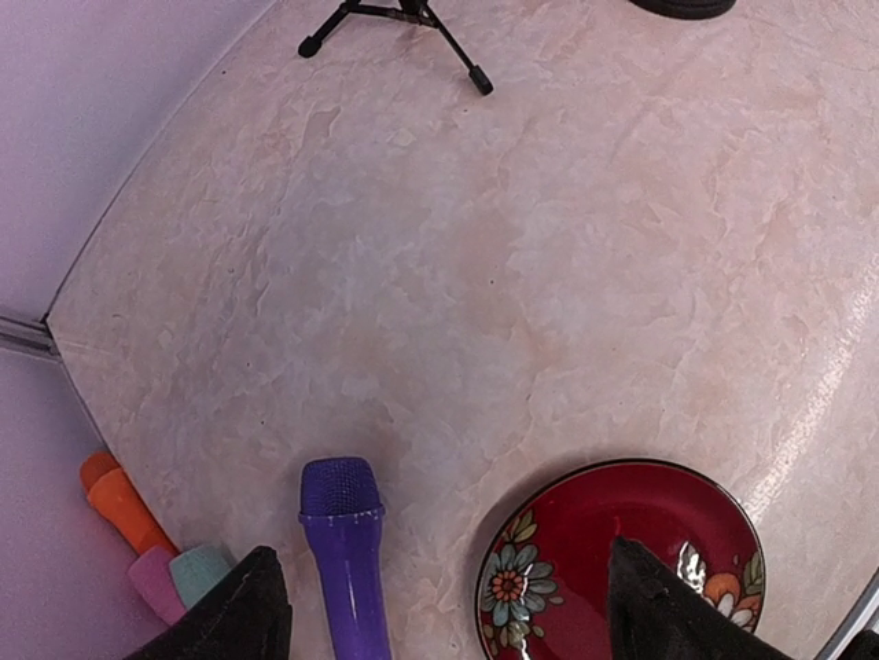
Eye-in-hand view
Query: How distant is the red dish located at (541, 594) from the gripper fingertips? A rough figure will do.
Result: 18 cm away.
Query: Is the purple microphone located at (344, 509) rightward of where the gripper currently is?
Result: no
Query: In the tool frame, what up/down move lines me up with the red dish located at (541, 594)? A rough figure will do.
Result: Go 15 cm down.
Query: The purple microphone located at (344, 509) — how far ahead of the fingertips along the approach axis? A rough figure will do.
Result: It's 11 cm.
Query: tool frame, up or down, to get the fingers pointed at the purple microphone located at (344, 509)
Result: The gripper should go down.
